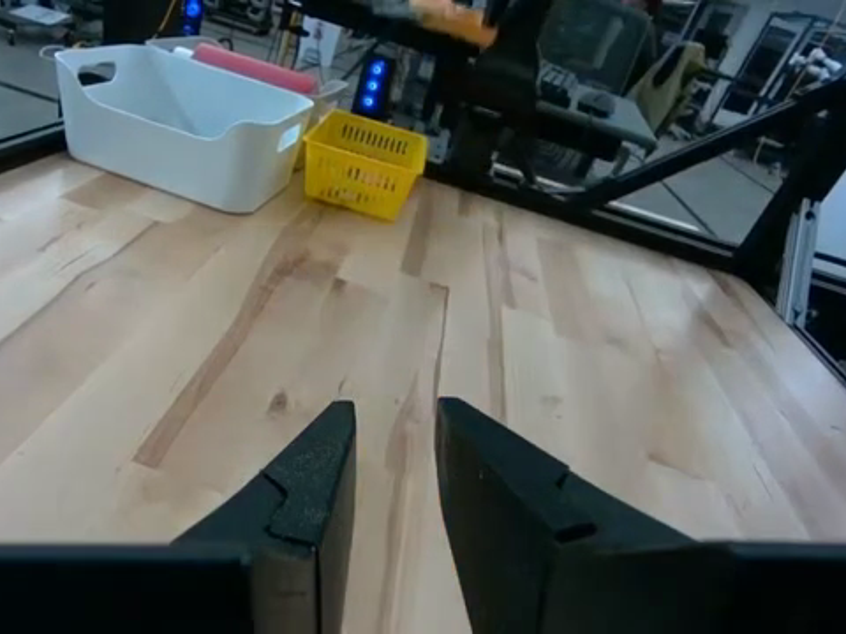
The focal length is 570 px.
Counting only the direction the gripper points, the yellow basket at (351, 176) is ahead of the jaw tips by 45 cm.
